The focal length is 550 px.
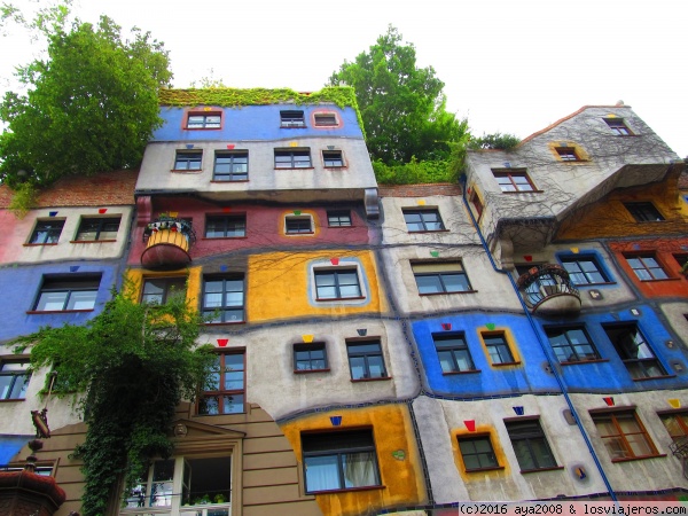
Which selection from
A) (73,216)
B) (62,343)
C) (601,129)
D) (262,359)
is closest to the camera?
(62,343)

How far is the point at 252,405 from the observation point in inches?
519

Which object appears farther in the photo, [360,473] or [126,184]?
[126,184]

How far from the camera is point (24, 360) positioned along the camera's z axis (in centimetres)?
1377

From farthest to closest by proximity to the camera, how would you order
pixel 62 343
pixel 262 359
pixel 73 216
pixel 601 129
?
pixel 601 129 → pixel 73 216 → pixel 262 359 → pixel 62 343

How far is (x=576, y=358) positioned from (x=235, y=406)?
367 inches

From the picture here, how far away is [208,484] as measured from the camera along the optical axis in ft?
41.1

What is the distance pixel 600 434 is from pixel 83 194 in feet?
55.8

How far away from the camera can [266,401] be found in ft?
43.6

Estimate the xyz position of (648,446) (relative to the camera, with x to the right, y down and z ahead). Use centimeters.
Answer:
(741, 459, 1335)

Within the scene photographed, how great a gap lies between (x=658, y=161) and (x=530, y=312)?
872cm

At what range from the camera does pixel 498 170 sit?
19750 millimetres

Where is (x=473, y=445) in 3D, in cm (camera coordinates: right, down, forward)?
(308, 447, 1309)

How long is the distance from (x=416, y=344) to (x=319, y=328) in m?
2.69

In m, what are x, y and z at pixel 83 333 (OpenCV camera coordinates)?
(-5.47, 1.58, 11.52)

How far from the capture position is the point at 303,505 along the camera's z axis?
11.6m

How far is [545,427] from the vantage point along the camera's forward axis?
13.4 metres

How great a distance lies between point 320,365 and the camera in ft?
47.1

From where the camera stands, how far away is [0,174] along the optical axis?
18984mm

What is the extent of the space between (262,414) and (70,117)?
12.2 metres

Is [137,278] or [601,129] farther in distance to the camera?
[601,129]

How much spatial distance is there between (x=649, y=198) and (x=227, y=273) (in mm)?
15831

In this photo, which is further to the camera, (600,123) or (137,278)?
(600,123)
